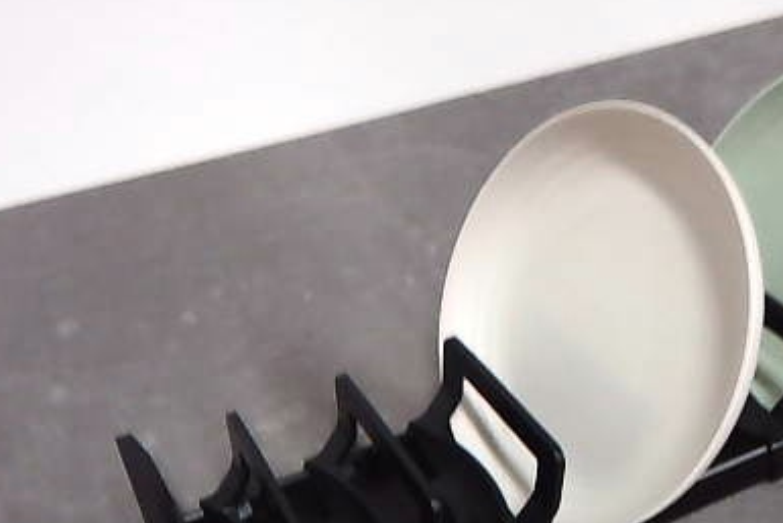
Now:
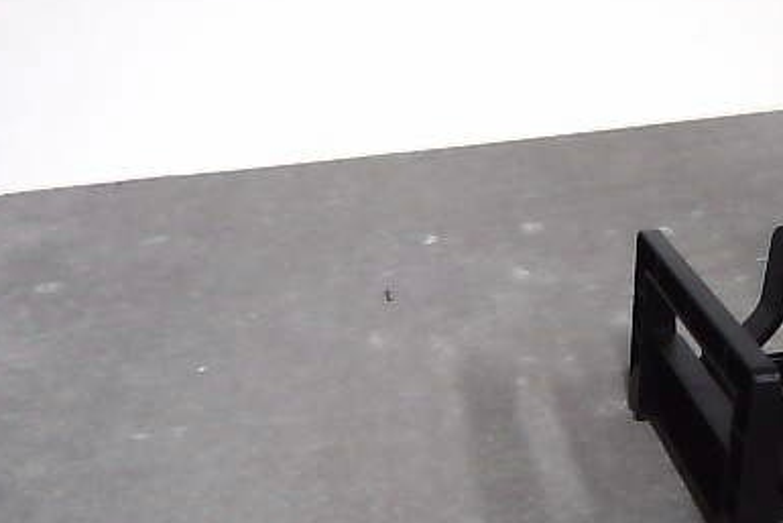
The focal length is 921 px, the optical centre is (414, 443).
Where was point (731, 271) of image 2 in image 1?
[242, 365]
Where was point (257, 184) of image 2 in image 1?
out of view
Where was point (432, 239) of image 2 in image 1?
out of view
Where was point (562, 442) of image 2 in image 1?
out of view
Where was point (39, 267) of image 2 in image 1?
out of view
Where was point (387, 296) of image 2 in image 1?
out of view
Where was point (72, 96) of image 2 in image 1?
out of view
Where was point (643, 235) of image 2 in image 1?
[120, 437]
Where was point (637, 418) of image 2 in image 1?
out of view
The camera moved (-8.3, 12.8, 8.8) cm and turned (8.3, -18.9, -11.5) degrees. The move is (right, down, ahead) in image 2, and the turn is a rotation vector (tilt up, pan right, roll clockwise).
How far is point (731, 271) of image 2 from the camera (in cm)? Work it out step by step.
In image 1: (242, 365)
Lens distortion: small
Without the rotation = (242, 365) rotated by (-8.3, 18.9, 11.5) degrees = (553, 497)
Parallax in y = 497 - 271 = 226 px
Pixels from centre = 497 - 443 = 54 px
Depth = (focal length * move down - pixels from centre * move ahead) / parallax = (921 * 12.8 - 54 * 8.8) / 226 = (11788.8 - 475.2) / 226 = 11313.6 / 226 = 50.1 cm
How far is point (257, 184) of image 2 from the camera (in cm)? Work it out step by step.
In image 1: out of view, so can't triangulate
Depth ~ 70.6 cm
